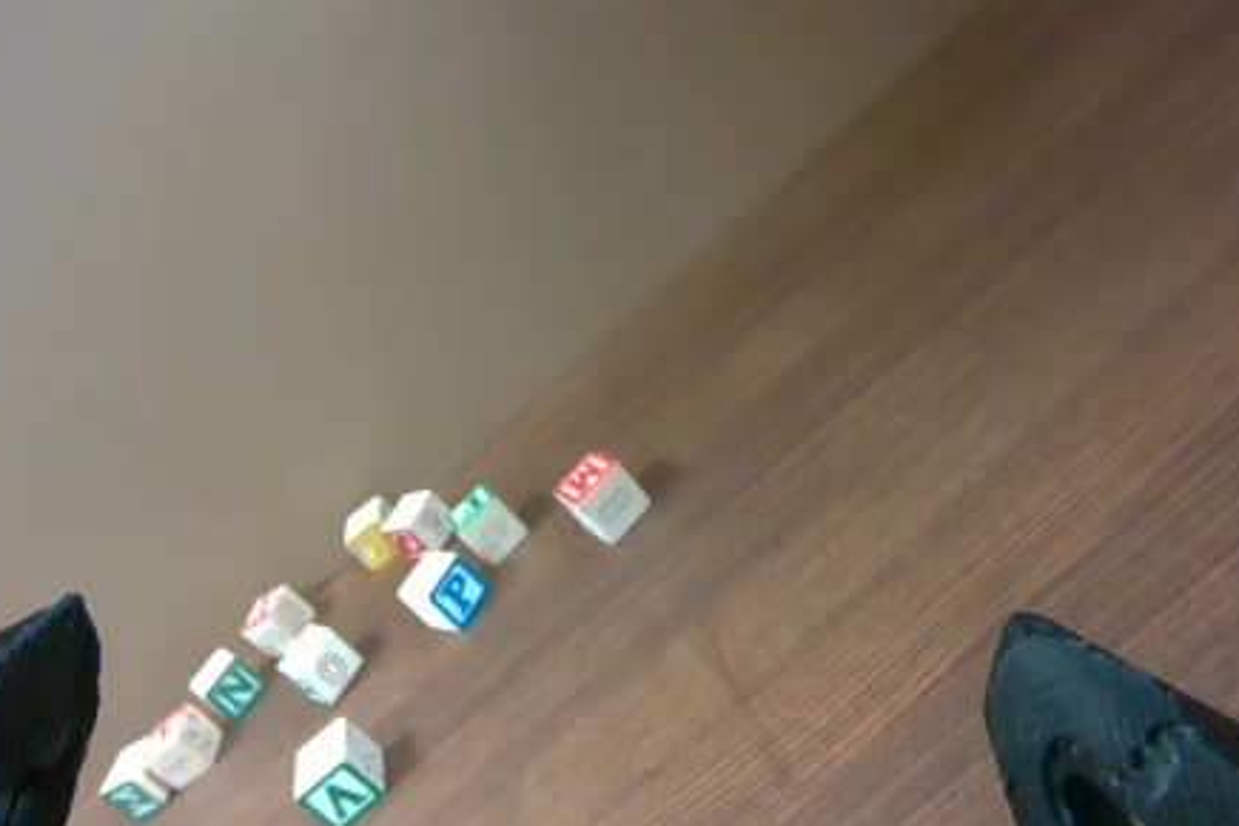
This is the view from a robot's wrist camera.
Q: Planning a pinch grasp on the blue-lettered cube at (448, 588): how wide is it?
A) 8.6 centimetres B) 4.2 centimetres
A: B)
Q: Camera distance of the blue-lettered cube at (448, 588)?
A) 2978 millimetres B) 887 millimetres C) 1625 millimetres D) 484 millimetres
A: D)
